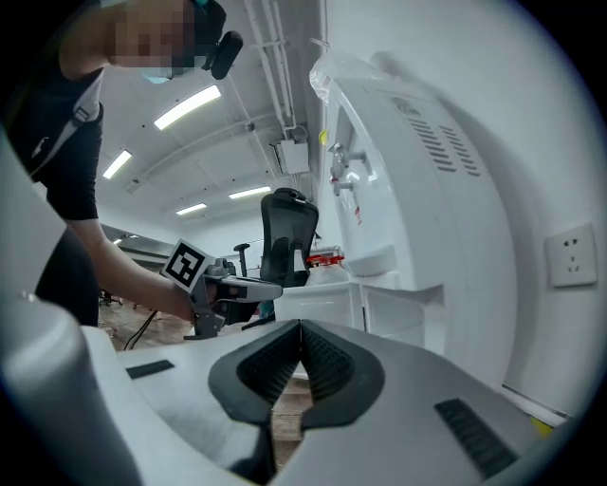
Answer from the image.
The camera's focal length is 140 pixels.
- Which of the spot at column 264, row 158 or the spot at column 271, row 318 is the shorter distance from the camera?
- The spot at column 271, row 318.
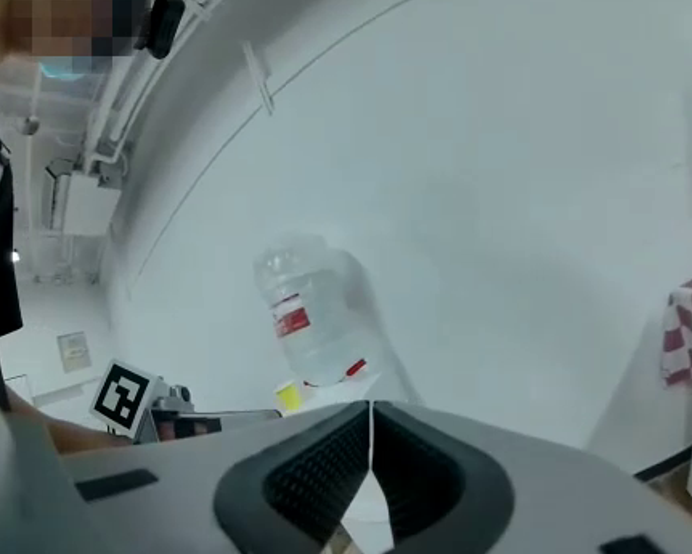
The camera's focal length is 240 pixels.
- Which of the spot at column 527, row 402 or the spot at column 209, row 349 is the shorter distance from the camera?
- The spot at column 527, row 402.
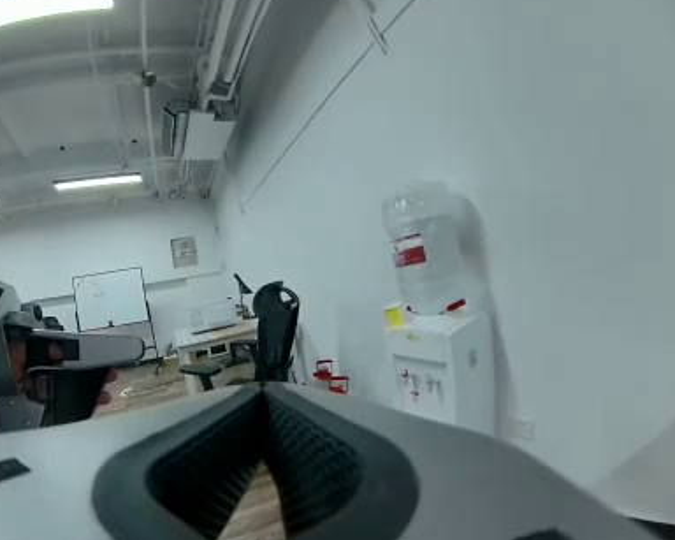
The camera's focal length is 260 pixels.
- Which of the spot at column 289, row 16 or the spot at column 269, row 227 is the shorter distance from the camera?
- The spot at column 289, row 16.
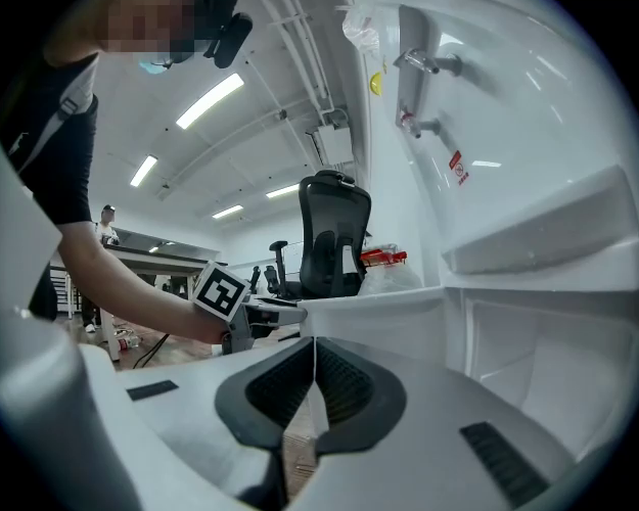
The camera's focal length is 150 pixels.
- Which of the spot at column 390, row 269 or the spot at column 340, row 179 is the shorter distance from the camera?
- The spot at column 390, row 269.
